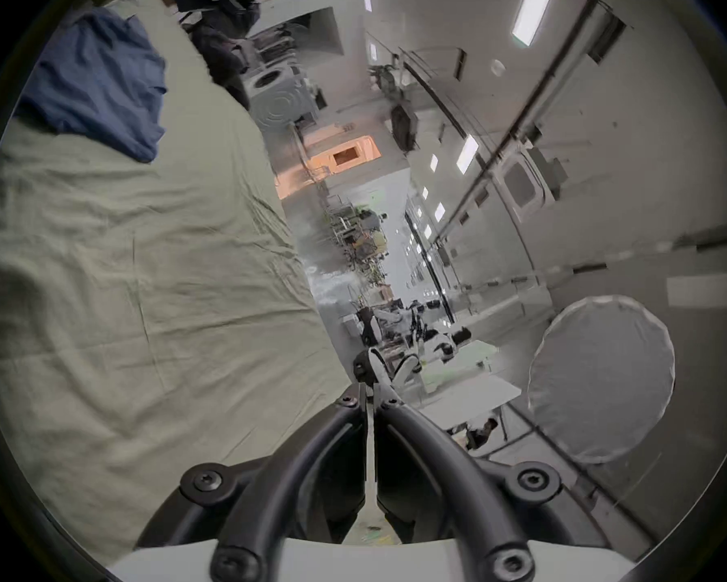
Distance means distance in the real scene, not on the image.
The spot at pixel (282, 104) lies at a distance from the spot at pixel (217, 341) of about 2.603 m.
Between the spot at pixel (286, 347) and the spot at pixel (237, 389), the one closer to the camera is the spot at pixel (237, 389).
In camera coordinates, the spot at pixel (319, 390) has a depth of 0.697 m.
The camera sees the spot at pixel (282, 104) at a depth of 1.818 m.
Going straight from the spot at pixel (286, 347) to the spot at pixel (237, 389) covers 0.257 m.
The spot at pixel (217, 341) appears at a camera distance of 0.350 m.
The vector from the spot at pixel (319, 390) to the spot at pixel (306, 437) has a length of 0.700 m.
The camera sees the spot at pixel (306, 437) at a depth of 0.066 m.
